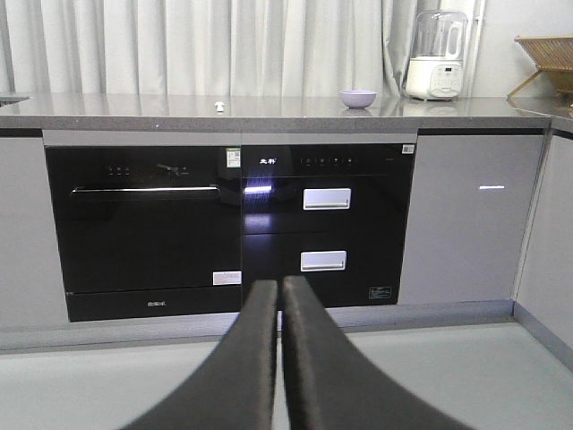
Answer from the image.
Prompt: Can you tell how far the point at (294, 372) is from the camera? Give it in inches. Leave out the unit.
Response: 3.8

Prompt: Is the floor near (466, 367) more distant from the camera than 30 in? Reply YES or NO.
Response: YES

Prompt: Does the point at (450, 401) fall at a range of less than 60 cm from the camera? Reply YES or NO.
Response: NO

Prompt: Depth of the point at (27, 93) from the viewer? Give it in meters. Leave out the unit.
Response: 1.821

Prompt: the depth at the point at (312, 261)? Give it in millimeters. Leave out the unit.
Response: 1587

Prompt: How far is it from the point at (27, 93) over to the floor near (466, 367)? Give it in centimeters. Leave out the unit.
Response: 195.0

